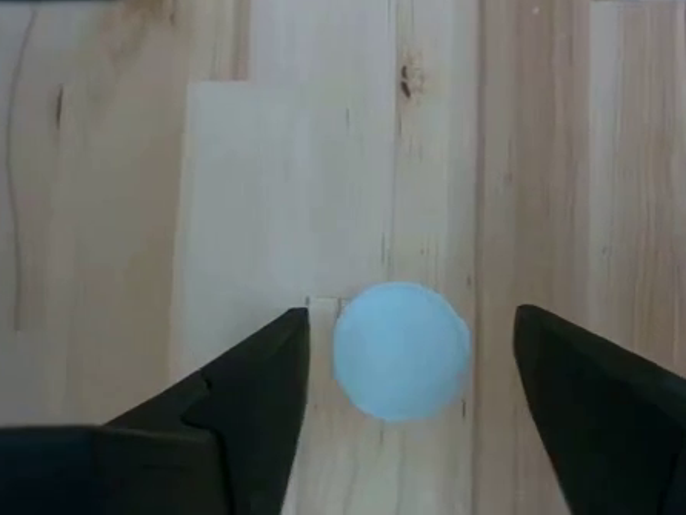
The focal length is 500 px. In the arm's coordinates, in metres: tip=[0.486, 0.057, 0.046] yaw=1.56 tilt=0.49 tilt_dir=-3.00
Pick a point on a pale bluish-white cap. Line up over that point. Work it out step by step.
Pale bluish-white cap: pixel (399, 351)
Spot straight below the gripper: (412, 331)
Offset right in the image ≈ -0.003 m
Offset up in the image ≈ -0.003 m
Image right, in the arm's axes = (cos(yaw), sin(yaw)) = (cos(1.56), sin(1.56)) = (0.011, 1.000)
Image up, in the arm's axes = (-sin(yaw), cos(yaw)) = (-1.000, 0.011)
Move = offset right × image right + offset up × image up = -0.003 × (0.011, 1.000) + (-0.003) × (-1.000, 0.011) = (0.003, -0.003) m
Target = tip + move = (0.486, 0.057) + (0.003, -0.003) = (0.489, 0.054) m
Length of the move = √(0.003² + (-0.003)²) = 0.004 m
Lined up before the move (within 0.02 m)? 0.004 < 0.02, so yes
